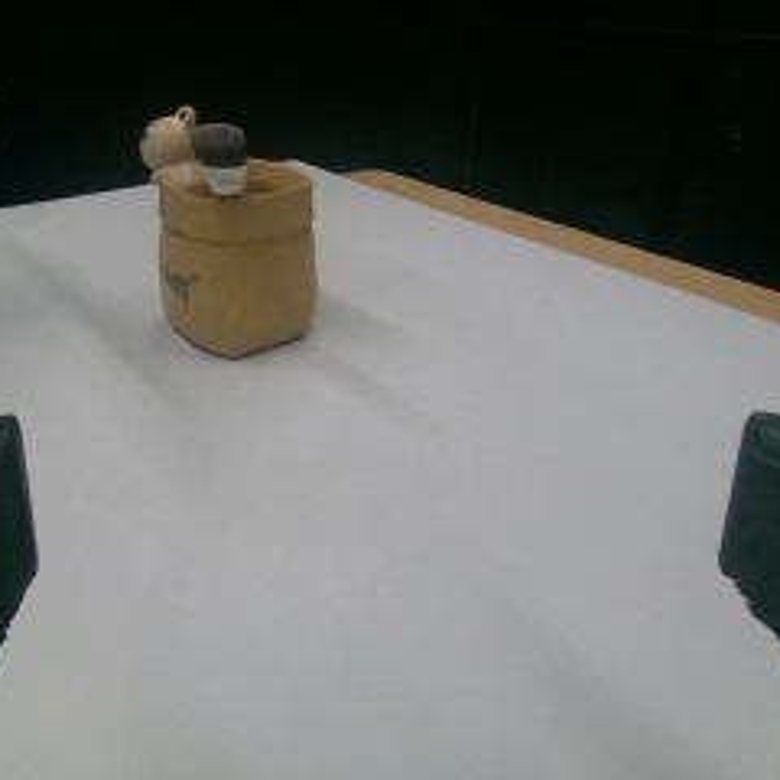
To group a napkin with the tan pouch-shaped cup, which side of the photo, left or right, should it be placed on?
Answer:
Left.
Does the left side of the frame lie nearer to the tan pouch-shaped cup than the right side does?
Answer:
Yes.
